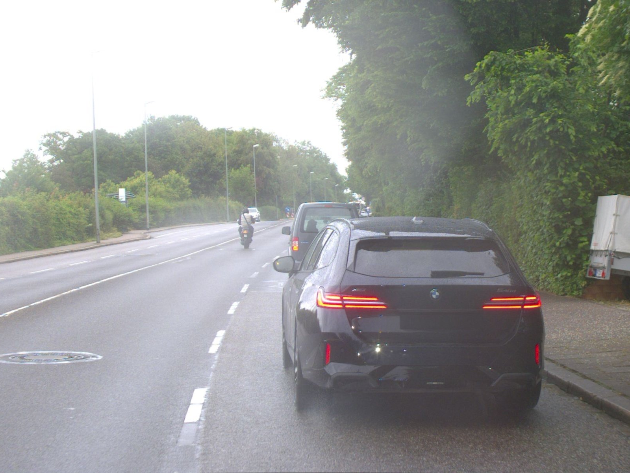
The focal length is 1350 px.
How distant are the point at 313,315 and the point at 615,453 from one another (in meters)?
2.19

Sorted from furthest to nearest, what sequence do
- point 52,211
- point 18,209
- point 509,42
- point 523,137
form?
point 52,211 > point 18,209 > point 509,42 > point 523,137

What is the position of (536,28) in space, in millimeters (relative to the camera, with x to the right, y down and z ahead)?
(4561, -4243, 27790)

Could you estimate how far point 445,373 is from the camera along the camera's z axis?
913 cm

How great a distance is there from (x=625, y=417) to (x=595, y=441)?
0.30 m

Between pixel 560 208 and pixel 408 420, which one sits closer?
pixel 408 420

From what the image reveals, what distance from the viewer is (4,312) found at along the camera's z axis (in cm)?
2041

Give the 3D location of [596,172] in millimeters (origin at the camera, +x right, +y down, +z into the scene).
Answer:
(4586, -1032, 21972)

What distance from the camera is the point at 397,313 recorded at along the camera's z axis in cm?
914

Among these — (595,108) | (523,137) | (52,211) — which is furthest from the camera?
(52,211)

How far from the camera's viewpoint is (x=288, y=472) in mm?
8837

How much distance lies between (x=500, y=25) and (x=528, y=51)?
2.61ft

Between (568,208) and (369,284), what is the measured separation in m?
13.5

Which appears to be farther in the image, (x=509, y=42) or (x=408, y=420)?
(x=509, y=42)

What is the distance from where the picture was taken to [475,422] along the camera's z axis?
9.09 m

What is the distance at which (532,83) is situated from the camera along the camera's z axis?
895 inches

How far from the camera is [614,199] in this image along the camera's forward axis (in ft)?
71.5

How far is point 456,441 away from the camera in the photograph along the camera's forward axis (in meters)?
9.12

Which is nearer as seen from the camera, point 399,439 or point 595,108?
point 399,439

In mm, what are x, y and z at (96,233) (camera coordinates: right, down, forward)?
(-11664, -170, 72081)

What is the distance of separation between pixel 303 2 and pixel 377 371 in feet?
81.1

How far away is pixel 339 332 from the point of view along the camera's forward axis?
362 inches

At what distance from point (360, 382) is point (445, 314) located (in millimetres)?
737
